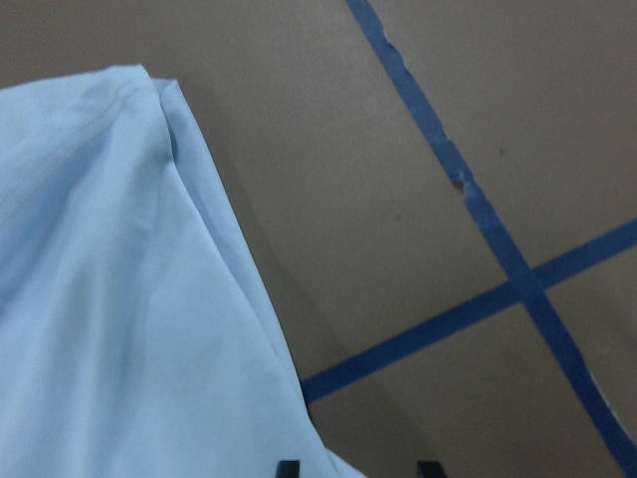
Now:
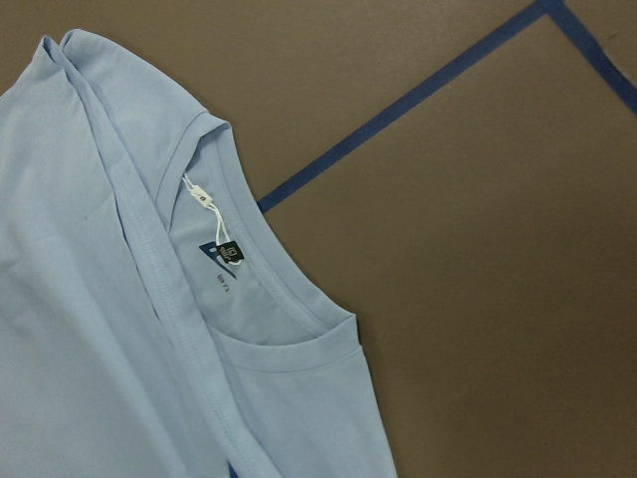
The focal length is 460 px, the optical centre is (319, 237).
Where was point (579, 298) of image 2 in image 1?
out of view
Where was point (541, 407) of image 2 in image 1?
out of view
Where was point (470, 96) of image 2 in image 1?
[410, 392]
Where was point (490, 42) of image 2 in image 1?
[442, 321]
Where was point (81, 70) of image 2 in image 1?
out of view
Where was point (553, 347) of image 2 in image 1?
out of view
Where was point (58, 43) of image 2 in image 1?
out of view
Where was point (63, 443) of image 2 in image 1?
out of view
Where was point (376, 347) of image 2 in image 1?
out of view
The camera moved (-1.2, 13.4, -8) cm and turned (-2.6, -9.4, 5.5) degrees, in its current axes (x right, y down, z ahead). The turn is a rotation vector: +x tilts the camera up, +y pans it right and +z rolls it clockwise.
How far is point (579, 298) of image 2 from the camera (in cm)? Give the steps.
Match in image 1: out of view, so can't triangulate
Estimated depth ≈ 23.7 cm
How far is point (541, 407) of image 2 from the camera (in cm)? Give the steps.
Match in image 1: out of view, so can't triangulate
Estimated depth ≈ 23.7 cm
